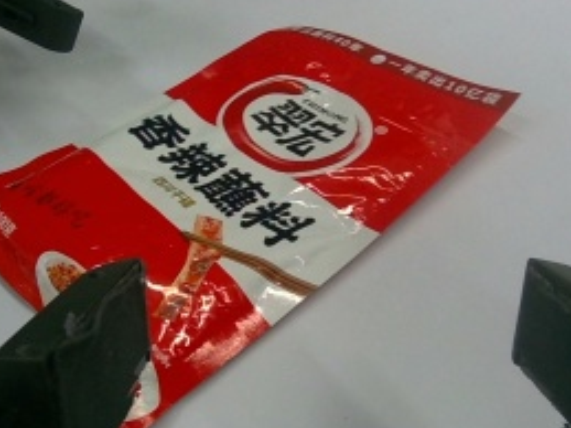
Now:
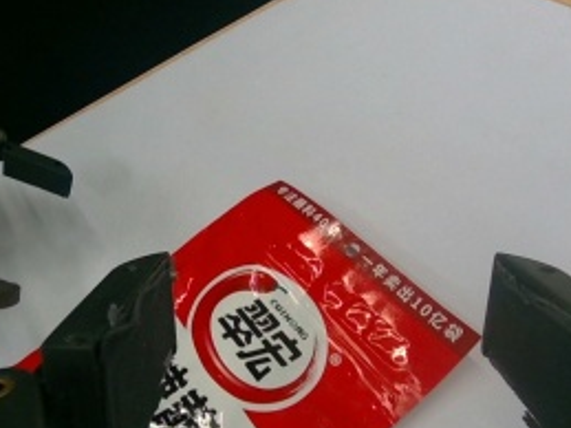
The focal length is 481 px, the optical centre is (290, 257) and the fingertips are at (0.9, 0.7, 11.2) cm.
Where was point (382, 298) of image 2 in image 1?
[415, 87]
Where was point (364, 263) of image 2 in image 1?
[392, 66]
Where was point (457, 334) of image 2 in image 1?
[495, 98]
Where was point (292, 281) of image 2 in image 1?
[322, 84]
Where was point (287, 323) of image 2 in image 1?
[324, 114]
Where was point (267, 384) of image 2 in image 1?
[313, 157]
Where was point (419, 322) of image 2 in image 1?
[456, 97]
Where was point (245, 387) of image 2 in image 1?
[290, 162]
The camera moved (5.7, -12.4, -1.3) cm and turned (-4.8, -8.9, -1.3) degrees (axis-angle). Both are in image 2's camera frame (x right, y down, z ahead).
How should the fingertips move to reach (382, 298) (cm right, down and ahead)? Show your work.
Match in image 1: (415, 87)
Lens distortion: small
With the camera's turn undone = (415, 87) rotated by (4.8, 8.9, 1.3) degrees = (510, 33)
Shift in y = 33 − 298 = -265 px
Pixels from centre = 33 − 257 = -224 px
Depth = (focal length × move down − pixels from centre × move ahead) ÷ shift = (481 × (-12.4) − (-224) × (-1.3)) ÷ (-265) = (-5964.4 − 291.2) ÷ (-265) = -6255.6 ÷ (-265) = 23.6 cm
Right of the camera = (x − centre x) × depth ÷ focal length = (382 − 290) × 23.6 ÷ 481 = 4.5 cm
Down from the camera = (y − centre y) × depth ÷ focal length = (298 − 257) × 23.6 ÷ 481 = 2.0 cm
Offset = (right, down, depth) − fingertips = (4.5, 2.0, 23.6) − (0.9, 0.7, 11.2) = (3.6, 1.3, 12.4) cm
If I closed now, would that point be between the fingertips? no
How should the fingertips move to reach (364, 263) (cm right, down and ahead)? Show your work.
Match in image 1: (392, 66)
Lens distortion: small
With the camera's turn undone = (392, 66) rotated by (4.8, 8.9, 1.3) degrees = (485, 10)
Shift in y = 10 − 263 = -253 px
Pixels from centre = 10 − 257 = -247 px
Depth = (focal length × move down − pixels from centre × move ahead) ÷ shift = (481 × (-12.4) − (-247) × (-1.3)) ÷ (-253) = (-5964.4 − 321.1) ÷ (-253) = -6285.5 ÷ (-253) = 24.8 cm
Right of the camera = (x − centre x) × depth ÷ focal length = (364 − 290) × 24.8 ÷ 481 = 3.8 cm
Down from the camera = (y − centre y) × depth ÷ focal length = (263 − 257) × 24.8 ÷ 481 = 0.3 cm
Offset = (right, down, depth) − fingertips = (3.8, 0.3, 24.8) − (0.9, 0.7, 11.2) = (2.9, -0.4, 13.6) cm
If I closed now, would that point be between the fingertips? no
